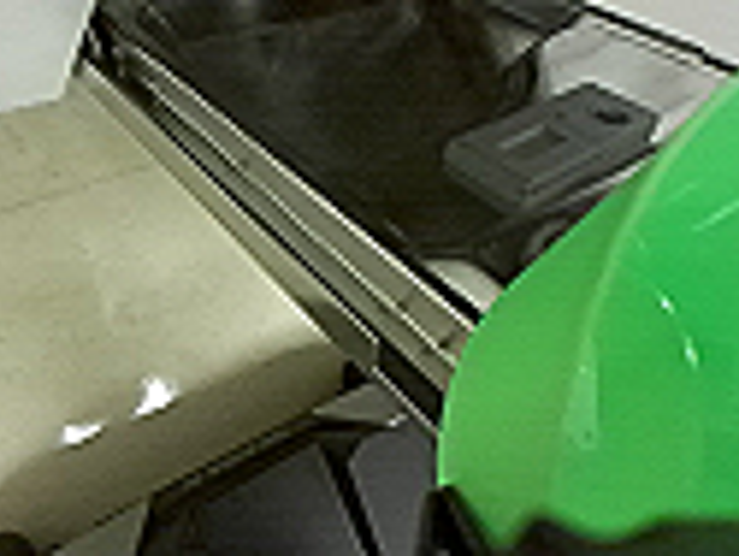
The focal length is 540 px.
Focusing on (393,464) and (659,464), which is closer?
(659,464)

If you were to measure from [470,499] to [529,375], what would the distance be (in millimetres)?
29

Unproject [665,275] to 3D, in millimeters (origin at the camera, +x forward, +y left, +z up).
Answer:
(169, -93, 1)

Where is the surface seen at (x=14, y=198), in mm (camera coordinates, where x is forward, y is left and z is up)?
(729, 484, 109)

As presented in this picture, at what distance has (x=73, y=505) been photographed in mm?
760

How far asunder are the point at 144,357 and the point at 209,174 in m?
0.49

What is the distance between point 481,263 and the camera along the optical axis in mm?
325

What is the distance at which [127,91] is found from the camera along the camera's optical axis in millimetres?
518

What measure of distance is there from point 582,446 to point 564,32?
2.169ft

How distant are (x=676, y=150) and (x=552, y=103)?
0.38 meters

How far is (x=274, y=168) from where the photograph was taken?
0.39m

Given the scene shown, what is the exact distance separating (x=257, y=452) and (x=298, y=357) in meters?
0.27

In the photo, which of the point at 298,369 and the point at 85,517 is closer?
the point at 85,517

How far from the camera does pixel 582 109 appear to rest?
1.539 ft

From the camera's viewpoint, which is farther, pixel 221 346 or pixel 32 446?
pixel 221 346

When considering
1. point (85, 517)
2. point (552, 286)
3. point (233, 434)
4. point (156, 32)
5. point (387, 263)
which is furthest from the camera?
point (233, 434)

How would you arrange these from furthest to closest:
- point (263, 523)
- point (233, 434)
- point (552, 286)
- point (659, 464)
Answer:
1. point (233, 434)
2. point (263, 523)
3. point (659, 464)
4. point (552, 286)

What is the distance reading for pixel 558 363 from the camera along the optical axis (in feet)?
0.31

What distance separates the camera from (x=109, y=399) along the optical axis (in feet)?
2.59

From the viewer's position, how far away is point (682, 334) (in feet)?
0.58

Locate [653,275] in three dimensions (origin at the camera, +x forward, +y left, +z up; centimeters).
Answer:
(16.9, -8.9, 0.1)

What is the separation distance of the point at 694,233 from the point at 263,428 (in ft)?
2.81

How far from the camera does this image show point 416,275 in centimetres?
31.8
